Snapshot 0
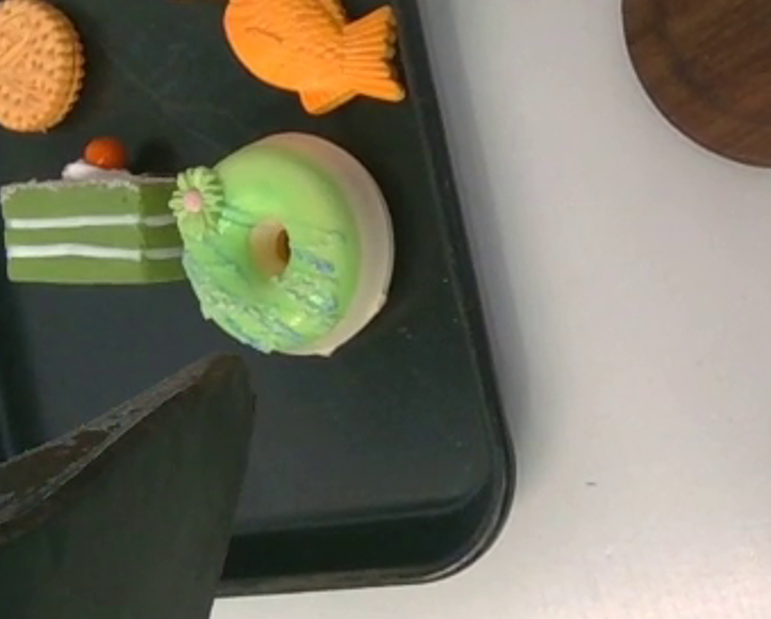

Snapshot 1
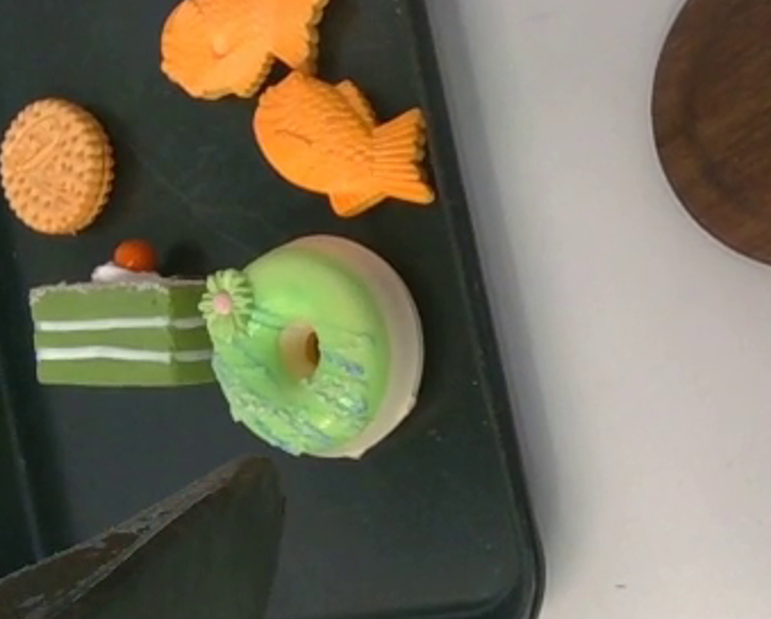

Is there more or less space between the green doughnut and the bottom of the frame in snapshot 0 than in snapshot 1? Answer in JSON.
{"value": "more"}
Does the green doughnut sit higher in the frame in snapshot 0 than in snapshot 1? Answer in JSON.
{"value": "yes"}
